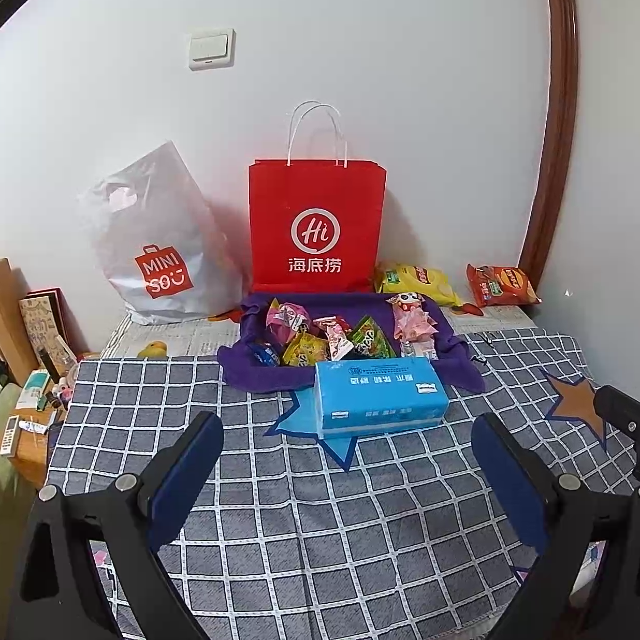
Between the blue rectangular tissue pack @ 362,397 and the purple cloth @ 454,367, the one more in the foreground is the blue rectangular tissue pack.
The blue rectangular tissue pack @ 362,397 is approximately 93mm in width.
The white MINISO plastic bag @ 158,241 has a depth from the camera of 433mm.
